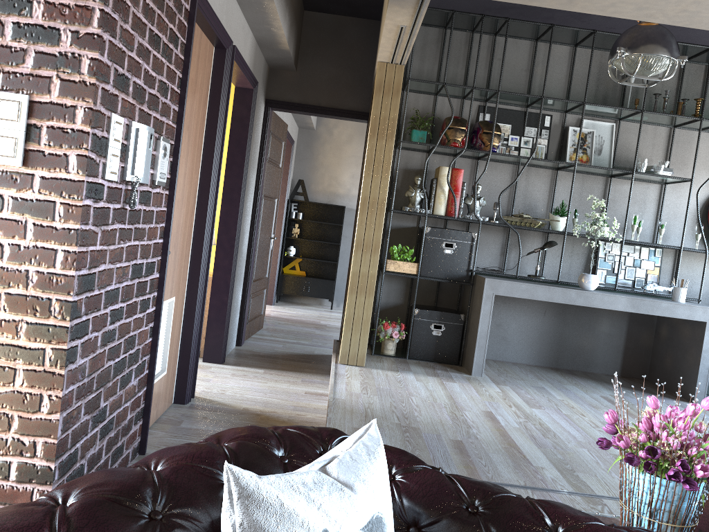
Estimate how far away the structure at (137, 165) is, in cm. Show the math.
Edges: (142, 123), (133, 209)
True span ≈ 38.3 cm
Apparent span = √((142 - 133)² + (209 - 123)²) = 86 px
Focal length ≈ 610 px
Depth = focal length · true span / apparent span = 610 · 38.3 / 86 = 271.7 cm
